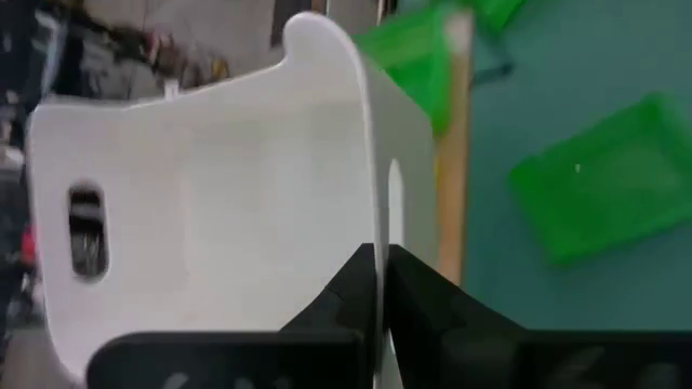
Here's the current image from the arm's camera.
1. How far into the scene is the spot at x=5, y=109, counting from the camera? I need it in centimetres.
approximately 230.9 cm
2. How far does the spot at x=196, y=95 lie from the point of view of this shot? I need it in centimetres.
approximately 19.6 cm
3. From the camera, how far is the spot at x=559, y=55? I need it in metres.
approximately 0.453 m
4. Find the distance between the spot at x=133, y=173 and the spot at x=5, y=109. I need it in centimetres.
approximately 304.7 cm
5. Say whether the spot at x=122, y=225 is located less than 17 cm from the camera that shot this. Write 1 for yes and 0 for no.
0
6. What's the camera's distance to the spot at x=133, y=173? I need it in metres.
approximately 0.222 m
